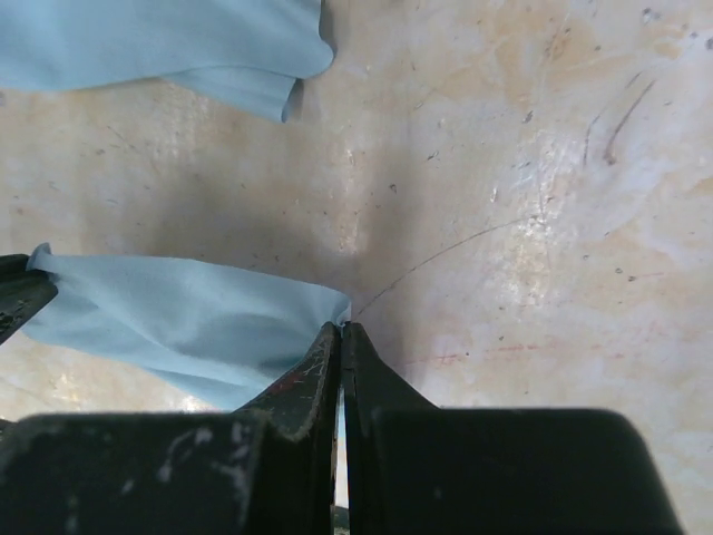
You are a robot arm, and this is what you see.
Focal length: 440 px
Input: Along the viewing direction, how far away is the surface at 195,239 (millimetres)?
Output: Estimated at 179 mm.
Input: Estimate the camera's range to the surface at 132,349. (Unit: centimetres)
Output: It's roughly 17.6 cm from the lens.
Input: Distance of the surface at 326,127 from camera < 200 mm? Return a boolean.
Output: True
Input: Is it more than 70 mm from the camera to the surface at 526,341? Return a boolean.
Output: True
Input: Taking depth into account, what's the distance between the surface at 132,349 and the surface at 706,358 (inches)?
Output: roughly 8.7 in
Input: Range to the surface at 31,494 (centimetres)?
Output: Roughly 3.0 cm from the viewpoint.
